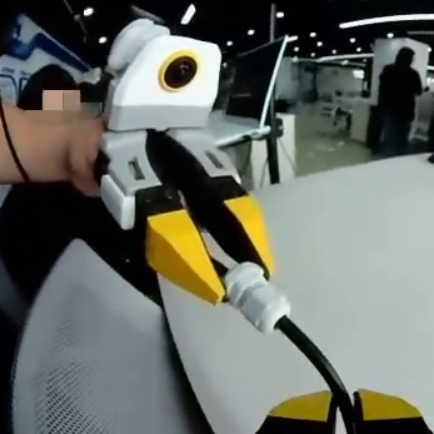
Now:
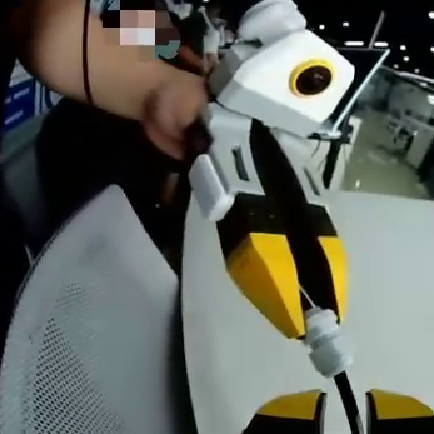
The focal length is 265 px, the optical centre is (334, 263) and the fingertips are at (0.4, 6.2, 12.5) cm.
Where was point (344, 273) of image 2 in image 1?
[261, 225]
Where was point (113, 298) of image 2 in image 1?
[104, 339]
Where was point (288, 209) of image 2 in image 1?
[188, 188]
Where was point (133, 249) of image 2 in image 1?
[109, 290]
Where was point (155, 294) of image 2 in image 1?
[144, 327]
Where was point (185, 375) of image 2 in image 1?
[193, 394]
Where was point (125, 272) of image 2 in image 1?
[108, 311]
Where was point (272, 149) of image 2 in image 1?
[169, 147]
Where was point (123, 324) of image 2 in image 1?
[120, 361]
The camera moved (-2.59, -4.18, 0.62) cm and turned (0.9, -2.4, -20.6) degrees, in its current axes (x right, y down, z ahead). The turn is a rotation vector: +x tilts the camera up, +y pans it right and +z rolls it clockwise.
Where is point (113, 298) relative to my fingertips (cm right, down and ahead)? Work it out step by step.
In image 1: (104, 339)
Lens distortion: too large to triangulate
Estimated depth ≈ 19.2 cm
Right of the camera ≈ -21.8 cm
Down from the camera ≈ 3.4 cm
Offset = (right, down, depth) - fingertips = (-21.8, 3.4, 19.2) - (0.4, 6.2, 12.5) = (-22.2, -2.8, 6.7) cm
Between the fingers? no
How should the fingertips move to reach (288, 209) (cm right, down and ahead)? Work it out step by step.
In image 1: (188, 188)
Lens distortion: too large to triangulate
Estimated depth ≈ 13.7 cm
Right of the camera = (x - centre x) × depth / focal length = (288 - 334) × 13.7 / 265 = -2.4 cm
Down from the camera = (y - centre y) × depth / focal length = (209 - 263) × 13.7 / 265 = -2.8 cm
Offset = (right, down, depth) - fingertips = (-2.4, -2.8, 13.7) - (0.4, 6.2, 12.5) = (-2.8, -9.0, 1.2) cm
Between the fingers? no
